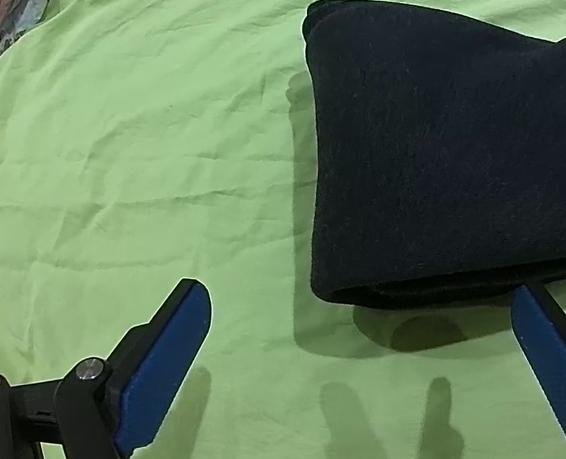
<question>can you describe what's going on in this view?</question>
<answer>a gripper with blue-padded black fingers is held over a light green, slightly wrinkled cloth. a dark folded piece of fabric lies on the cloth toward the upper right, and shadows fall on the green surface below it.</answer>
<question>Give me the range from the camera to the spot at column 537, row 1. Give it in m.</question>
<answer>Approximately 0.254 metres.</answer>
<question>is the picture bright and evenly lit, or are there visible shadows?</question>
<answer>fairly bright, with visible shadows</answer>
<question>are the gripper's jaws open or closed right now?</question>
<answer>the jaws are open, with a wide gap between them.</answer>
<question>Who is nearer to the camera, the green bed sheet @ column 138, row 136 or the spot at column 546, row 137?</question>
<answer>The spot at column 546, row 137.</answer>
